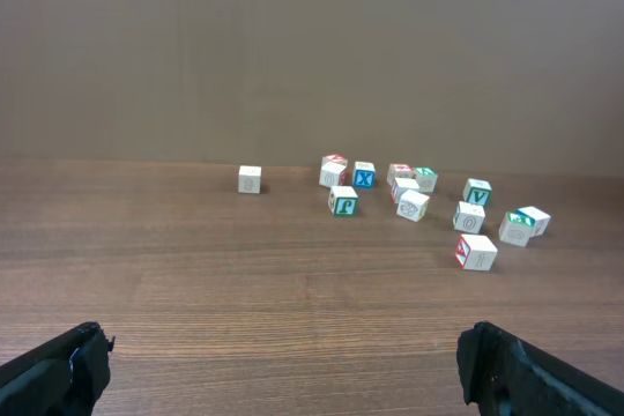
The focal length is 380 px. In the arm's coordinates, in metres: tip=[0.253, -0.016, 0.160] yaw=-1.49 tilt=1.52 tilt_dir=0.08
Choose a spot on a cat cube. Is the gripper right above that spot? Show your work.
Cat cube: pixel (343, 198)
Spot straight below the gripper: below the picture
Error right in the picture ≈ 0.084 m
Error up in the picture ≈ 0.374 m
Picture right, in the arm's axes = (cos(yaw), sin(yaw)) = (cos(-1.49), sin(-1.49)) = (0.081, -0.997)
Picture up, in the arm's axes = (-sin(yaw), cos(yaw)) = (0.997, 0.081)
Move = error right × picture right + error up × picture up = 0.084 × (0.081, -0.997) + 0.374 × (0.997, 0.081) = (0.380, -0.053) m
New position = tip + move = (0.253, -0.016) + (0.380, -0.053) = (0.633, -0.069) m
Length of the move = √(0.380² + (-0.053)²) = 0.384 m
Lined up (within 0.02 m)? 0.384 ≥ 0.02, so no
